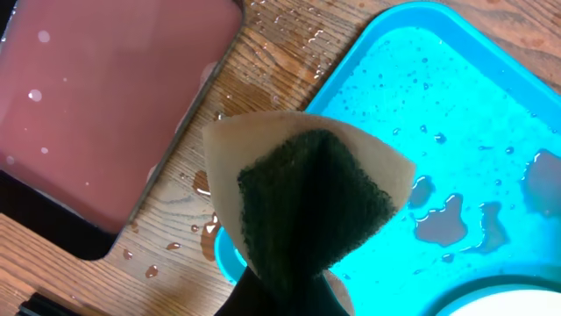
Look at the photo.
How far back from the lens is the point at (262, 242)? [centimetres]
5.9 centimetres.
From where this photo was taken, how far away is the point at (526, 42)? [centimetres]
22.7 centimetres.
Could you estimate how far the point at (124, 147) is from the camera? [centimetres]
26.8 centimetres.
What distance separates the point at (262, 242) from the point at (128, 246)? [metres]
0.297 metres.
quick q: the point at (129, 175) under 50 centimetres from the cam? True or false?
True.
